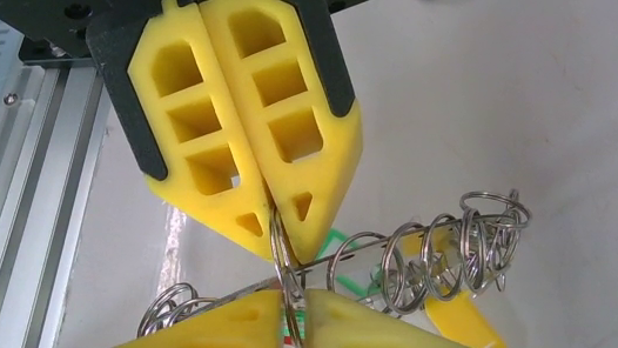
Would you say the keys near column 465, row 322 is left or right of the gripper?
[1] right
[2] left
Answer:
1
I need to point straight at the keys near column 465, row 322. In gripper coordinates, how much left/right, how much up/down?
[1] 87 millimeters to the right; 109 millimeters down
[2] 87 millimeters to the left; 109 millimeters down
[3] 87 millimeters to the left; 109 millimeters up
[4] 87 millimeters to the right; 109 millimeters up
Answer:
1
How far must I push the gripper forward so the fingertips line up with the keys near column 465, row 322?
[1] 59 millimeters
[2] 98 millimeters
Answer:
2
